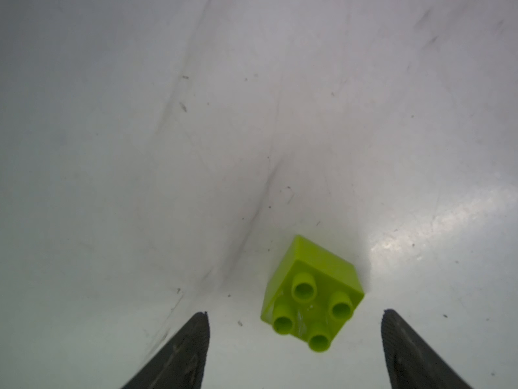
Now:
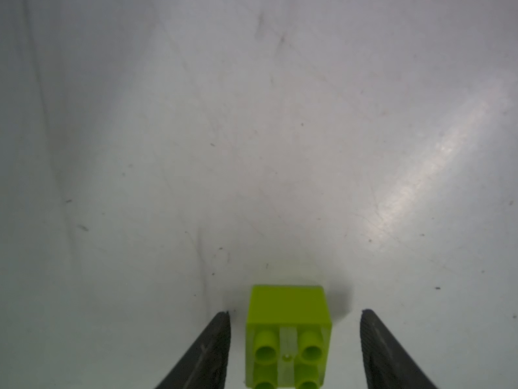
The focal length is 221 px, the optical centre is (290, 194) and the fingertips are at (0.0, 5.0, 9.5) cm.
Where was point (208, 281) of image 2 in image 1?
[262, 211]
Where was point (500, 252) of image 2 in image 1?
[509, 309]
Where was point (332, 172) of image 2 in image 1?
[414, 169]
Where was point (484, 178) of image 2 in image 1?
out of view
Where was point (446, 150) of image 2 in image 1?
[511, 198]
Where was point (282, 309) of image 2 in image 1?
[324, 263]
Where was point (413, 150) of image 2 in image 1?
[485, 185]
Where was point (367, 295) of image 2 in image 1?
[386, 292]
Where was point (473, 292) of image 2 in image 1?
[471, 334]
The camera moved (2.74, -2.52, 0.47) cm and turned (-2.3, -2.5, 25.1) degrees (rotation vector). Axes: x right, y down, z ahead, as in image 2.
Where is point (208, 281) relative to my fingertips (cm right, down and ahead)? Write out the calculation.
Same point in image 1: (262, 211)
Lens distortion: small
With the camera's turn undone = (262, 211) rotated by (2.3, 2.5, -25.1) degrees = (279, 210)
Disparity in x = 279 − 208 = 71 px
Pixels from centre = 279 − 290 = -11 px
Depth = (focal length × move right − pixels from centre × move ahead) ÷ disparity = (221 × 2.74 − (-11) × 0.47) ÷ 71 = (605.54 − (-5.17)) ÷ 71 = 610.71 ÷ 71 = 8.6 cm
Right of the camera ≈ -3.2 cm
Down from the camera ≈ 3.2 cm
Offset = (right, down, depth) − fingertips = (-3.2, 3.2, 8.6) − (0.0, 5.0, 9.5) = (-3.2, -1.8, -0.9) cm
If I closed now, would that point be between the fingertips? no
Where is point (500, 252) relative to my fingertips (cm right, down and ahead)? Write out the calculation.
Same point in image 1: (509, 309)
Lens distortion: small
With the camera's turn undone = (509, 309) rotated by (2.3, 2.5, -25.1) degrees = (554, 195)
Disparity in y = 195 − 252 = -57 px
Pixels from centre = 195 − 194 = 1 px
Depth = (focal length × move down − pixels from centre × move ahead) ÷ disparity = (221 × (-2.52) − 1 × 0.47) ÷ (-57) = (-556.92 − 0.47) ÷ (-57) = -557.39 ÷ (-57) = 9.8 cm
Right of the camera ≈ 9.3 cm
Down from the camera ≈ 2.4 cm
Offset = (right, down, depth) − fingertips = (9.3, 2.4, 9.8) − (0.0, 5.0, 9.5) = (9.3, -2.6, 0.3) cm
If I closed now, would that point be between the fingertips? no
